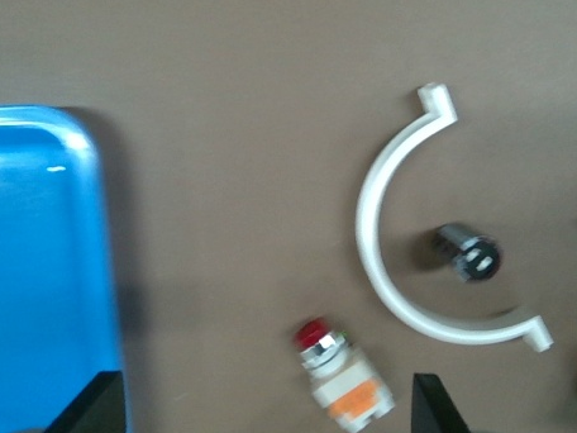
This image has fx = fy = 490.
### Where along the depth axis is the spot at (13, 66), counting from the camera?
About 32.2 centimeters.

### I'd like the distance from the camera to the spot at (353, 313).
It's about 35.5 centimeters away.

### The spot at (454, 322) — depth?
The camera is 35.2 centimeters from the spot at (454, 322).

### I'd like the distance from the camera to the spot at (17, 360).
Its depth is about 35.5 centimeters.

### Would you say the spot at (311, 31) lies more than 20 centimeters from where the camera is?
yes

### How far back from the lens is the spot at (305, 408)?
Looks like 36.8 centimeters.

### From where this photo was taken, how far away is the spot at (281, 104)?
It's 32.9 centimeters away.

